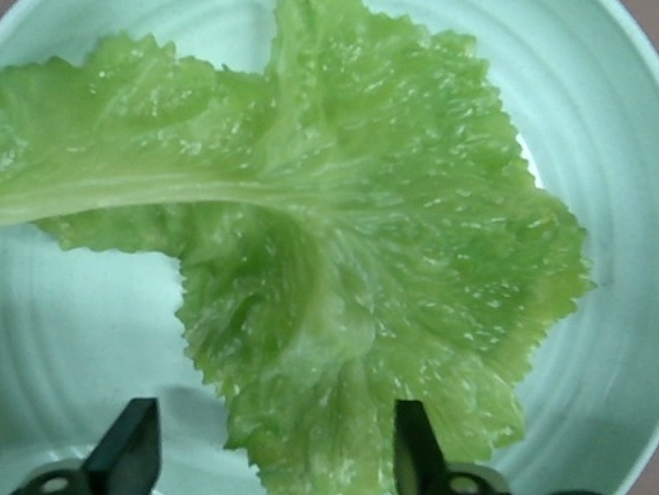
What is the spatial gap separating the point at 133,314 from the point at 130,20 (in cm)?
7.4

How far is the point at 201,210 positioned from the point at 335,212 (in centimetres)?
3.3

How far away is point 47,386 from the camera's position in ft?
0.495

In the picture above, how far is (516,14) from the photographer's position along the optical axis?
14.8 centimetres

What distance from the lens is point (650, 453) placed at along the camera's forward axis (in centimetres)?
16.5

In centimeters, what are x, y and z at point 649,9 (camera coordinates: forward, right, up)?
(17.1, 9.4, 7.0)

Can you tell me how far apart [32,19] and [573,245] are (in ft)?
0.470

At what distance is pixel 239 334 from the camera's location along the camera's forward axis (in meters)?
0.159

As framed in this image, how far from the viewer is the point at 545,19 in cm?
14.7

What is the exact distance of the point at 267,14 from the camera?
14.4 centimetres

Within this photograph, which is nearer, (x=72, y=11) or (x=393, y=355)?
(x=72, y=11)

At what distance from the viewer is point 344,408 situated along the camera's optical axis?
147 millimetres

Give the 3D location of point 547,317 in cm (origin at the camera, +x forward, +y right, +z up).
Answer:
(16.6, 6.0, -1.9)

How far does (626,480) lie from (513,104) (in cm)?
10.8

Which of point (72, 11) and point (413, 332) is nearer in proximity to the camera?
point (72, 11)

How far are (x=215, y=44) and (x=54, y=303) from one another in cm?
7.8

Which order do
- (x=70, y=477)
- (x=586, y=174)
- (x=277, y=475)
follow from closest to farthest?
(x=70, y=477) < (x=277, y=475) < (x=586, y=174)

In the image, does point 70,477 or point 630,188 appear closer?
point 70,477

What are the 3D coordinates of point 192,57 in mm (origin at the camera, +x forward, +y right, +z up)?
(138, -33, 46)

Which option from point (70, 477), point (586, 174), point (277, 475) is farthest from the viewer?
point (586, 174)

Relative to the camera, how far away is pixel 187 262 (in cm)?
15.1

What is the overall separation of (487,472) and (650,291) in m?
0.069

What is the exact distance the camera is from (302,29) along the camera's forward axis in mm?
140
